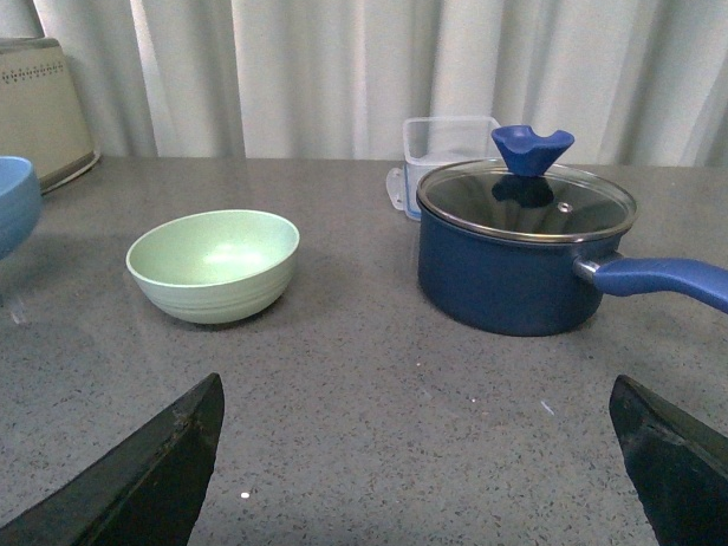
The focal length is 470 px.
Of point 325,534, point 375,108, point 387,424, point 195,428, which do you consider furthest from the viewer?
point 375,108

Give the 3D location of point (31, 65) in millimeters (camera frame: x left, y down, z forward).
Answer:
(418, -261, 595)

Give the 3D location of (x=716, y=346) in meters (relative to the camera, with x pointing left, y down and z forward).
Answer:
(-0.263, 0.055, 0.344)

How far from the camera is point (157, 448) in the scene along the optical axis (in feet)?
0.245

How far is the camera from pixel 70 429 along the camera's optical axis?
0.283m

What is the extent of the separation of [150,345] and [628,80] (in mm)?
736

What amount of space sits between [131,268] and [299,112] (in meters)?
0.485

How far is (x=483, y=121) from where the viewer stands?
0.707 m

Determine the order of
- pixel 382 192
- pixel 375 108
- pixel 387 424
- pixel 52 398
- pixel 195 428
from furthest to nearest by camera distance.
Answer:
pixel 375 108
pixel 382 192
pixel 52 398
pixel 387 424
pixel 195 428

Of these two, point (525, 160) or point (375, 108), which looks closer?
point (525, 160)

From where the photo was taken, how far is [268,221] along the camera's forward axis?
42.0 cm

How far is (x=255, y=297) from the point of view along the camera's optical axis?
34.6 cm

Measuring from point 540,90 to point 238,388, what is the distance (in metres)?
0.637

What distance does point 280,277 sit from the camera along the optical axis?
359 mm

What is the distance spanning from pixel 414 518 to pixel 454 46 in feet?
2.066

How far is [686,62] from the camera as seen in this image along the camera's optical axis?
679 millimetres

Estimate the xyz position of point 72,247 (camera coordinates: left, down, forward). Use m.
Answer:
(0.308, -0.027, 0.497)

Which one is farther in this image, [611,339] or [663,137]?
[663,137]

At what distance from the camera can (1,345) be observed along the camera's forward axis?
355 mm

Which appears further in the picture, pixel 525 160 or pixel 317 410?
pixel 525 160

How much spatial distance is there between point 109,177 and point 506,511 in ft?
2.286

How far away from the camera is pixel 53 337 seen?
363 mm

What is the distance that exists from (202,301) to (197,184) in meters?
0.384
